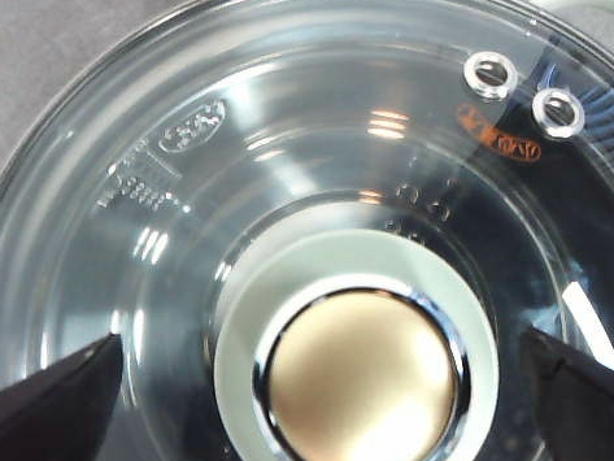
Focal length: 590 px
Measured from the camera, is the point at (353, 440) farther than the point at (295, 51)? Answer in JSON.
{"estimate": false}
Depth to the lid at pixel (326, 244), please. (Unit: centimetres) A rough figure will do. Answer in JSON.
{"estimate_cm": 14}
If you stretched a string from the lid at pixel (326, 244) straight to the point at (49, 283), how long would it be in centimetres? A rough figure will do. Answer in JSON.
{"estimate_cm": 11}
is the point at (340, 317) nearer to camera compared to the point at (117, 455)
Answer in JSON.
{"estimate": true}
